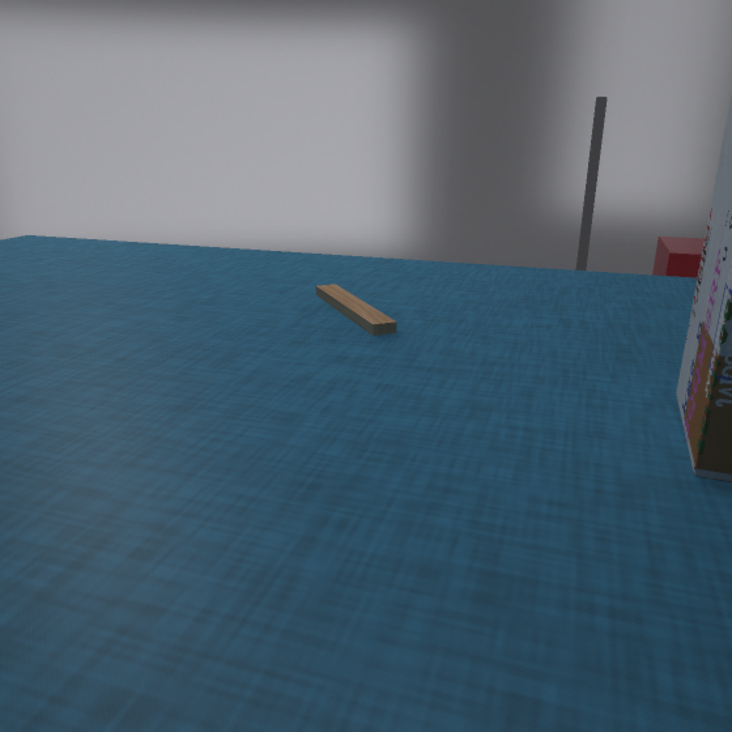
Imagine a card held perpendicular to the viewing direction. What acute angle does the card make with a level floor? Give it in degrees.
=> 70
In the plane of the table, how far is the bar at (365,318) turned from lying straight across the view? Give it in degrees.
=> 68
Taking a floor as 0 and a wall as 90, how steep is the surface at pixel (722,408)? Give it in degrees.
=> 90
